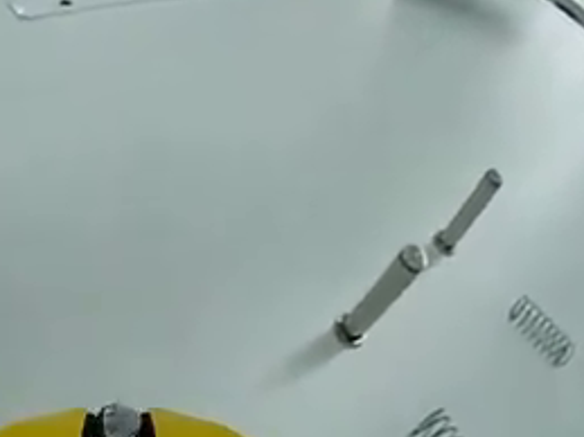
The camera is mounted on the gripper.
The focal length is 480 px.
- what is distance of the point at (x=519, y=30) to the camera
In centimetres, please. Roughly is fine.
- 84 centimeters.
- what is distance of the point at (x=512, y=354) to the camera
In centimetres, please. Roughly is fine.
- 25 centimeters.
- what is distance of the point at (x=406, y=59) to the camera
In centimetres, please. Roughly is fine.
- 48 centimeters.
